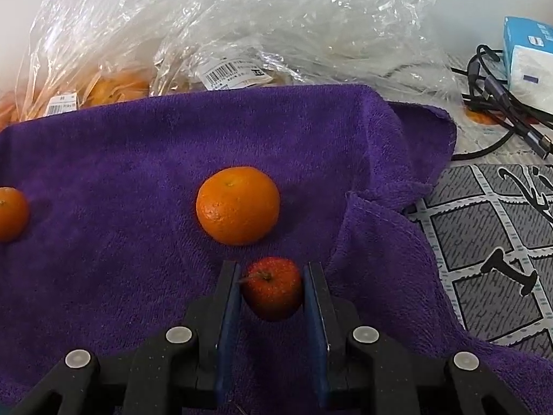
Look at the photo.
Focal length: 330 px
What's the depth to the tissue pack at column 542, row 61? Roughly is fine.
20cm.

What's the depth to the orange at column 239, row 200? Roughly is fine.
15cm.

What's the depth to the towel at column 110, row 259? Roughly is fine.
16cm.

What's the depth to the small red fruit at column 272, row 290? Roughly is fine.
11cm.

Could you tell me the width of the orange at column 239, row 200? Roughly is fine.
I'd say 4cm.

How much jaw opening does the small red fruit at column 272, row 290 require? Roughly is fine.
2cm, roughly.

